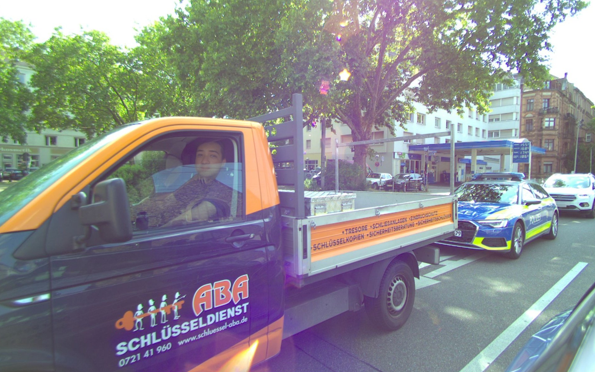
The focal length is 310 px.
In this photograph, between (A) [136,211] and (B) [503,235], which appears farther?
(B) [503,235]

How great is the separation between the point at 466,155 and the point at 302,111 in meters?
55.6

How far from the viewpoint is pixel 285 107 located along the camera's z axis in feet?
7.42

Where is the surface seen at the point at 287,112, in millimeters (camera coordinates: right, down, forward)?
(-76, -518, 2265)

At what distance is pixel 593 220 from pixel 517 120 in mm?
54222

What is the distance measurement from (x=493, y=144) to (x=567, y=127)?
123 feet

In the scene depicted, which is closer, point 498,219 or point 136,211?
point 136,211

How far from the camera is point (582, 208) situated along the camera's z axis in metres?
11.7

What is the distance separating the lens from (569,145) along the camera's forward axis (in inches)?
2363

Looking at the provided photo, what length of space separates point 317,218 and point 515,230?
3917mm

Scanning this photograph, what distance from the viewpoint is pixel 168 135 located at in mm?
1768

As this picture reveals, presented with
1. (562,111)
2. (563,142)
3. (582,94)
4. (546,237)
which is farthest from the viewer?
(582,94)

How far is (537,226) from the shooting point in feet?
22.0

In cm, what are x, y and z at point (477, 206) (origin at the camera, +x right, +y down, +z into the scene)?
(354, 38, 619)

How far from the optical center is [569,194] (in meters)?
11.9

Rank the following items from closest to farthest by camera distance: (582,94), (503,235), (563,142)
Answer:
(503,235) < (563,142) < (582,94)

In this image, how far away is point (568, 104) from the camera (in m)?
58.5

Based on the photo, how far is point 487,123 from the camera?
57.4m

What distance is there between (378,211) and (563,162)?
7147 cm

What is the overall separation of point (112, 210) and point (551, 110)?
67853 mm

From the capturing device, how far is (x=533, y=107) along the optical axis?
55.0 metres

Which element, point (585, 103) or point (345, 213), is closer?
point (345, 213)

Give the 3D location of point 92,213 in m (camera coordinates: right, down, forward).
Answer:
(-1.24, 0.16, 1.87)
